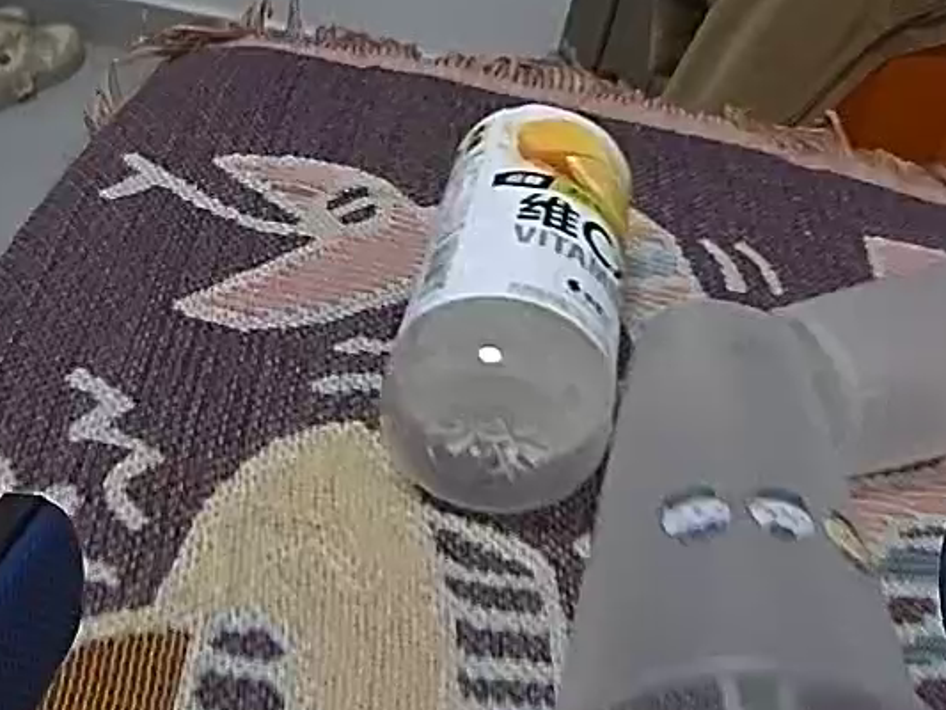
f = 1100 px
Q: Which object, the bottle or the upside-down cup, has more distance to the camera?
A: bottle
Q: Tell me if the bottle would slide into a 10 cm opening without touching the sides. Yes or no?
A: Yes
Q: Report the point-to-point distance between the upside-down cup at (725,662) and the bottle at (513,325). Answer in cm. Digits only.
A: 12
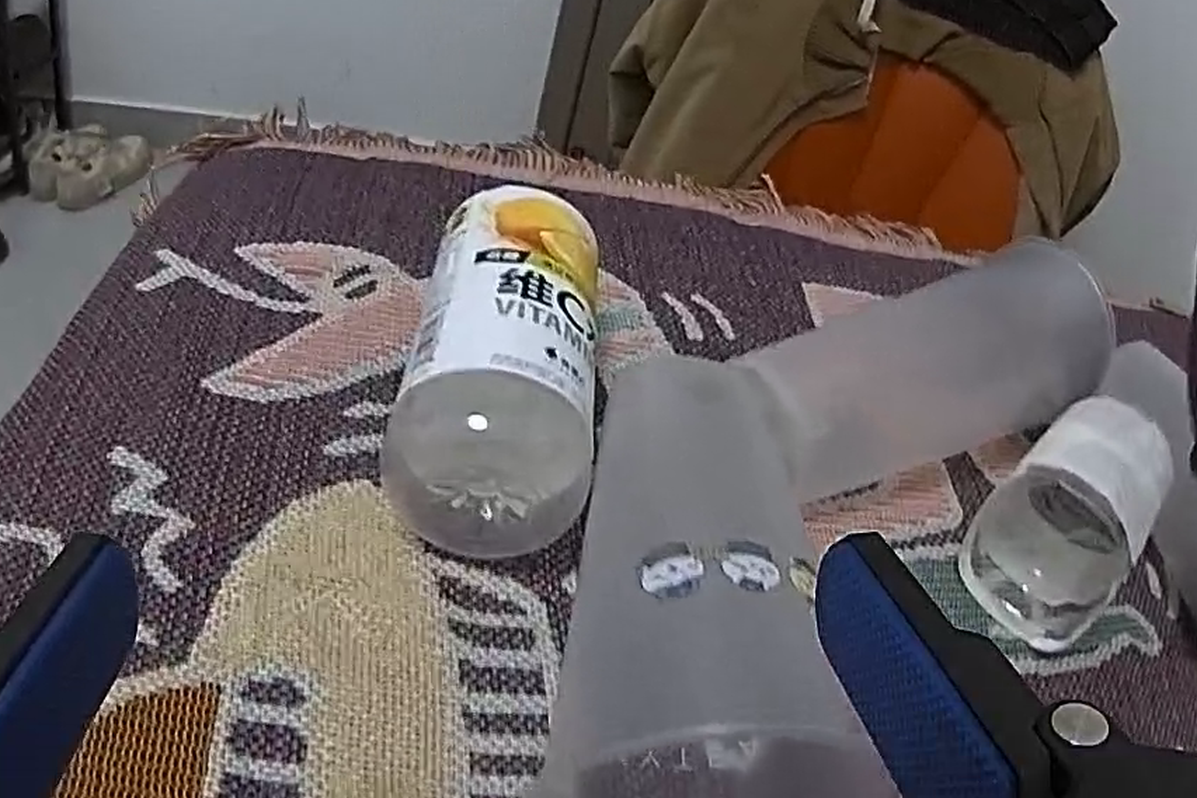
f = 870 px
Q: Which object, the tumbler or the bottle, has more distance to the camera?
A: tumbler
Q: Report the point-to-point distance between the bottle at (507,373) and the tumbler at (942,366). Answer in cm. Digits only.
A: 17
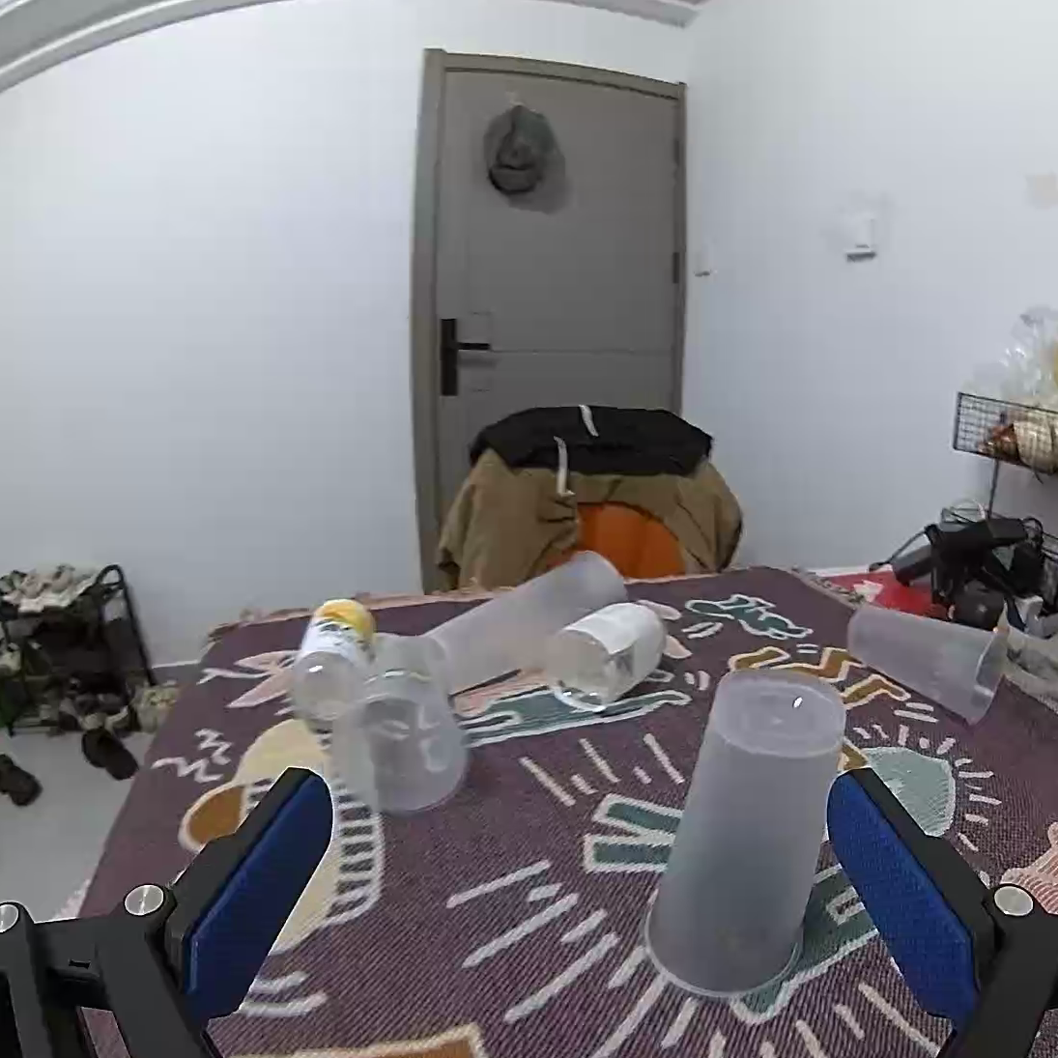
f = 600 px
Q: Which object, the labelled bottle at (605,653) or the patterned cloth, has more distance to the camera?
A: labelled bottle
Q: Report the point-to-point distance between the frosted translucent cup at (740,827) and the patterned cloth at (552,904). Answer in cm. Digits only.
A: 14
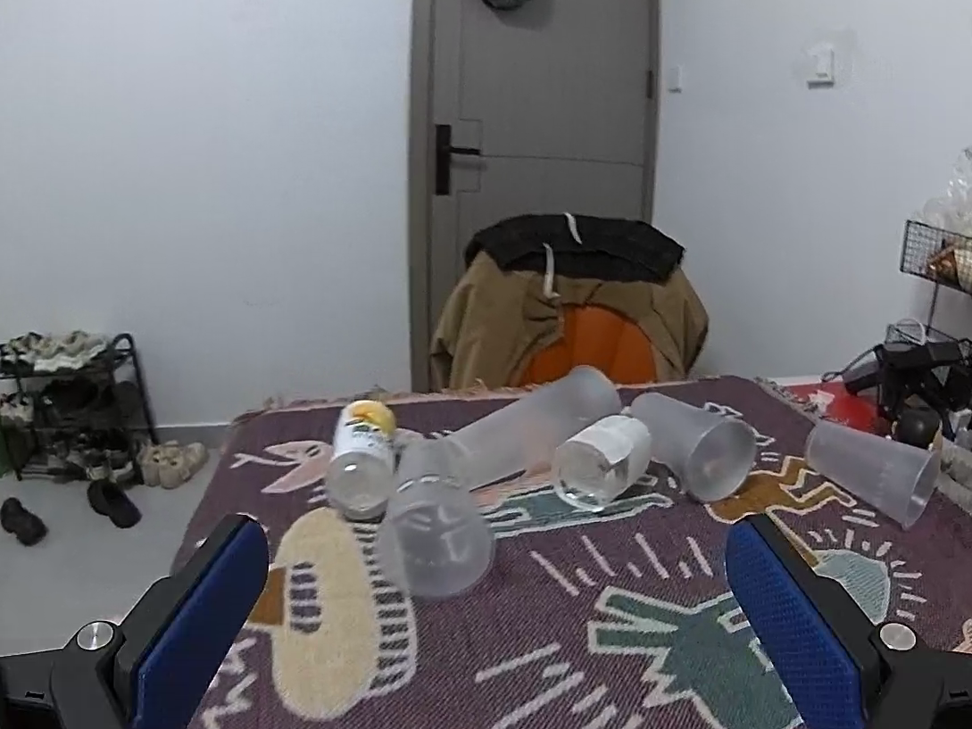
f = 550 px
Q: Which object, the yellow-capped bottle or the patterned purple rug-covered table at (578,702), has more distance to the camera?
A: yellow-capped bottle
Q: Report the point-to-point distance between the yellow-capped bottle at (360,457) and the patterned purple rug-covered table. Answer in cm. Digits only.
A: 27
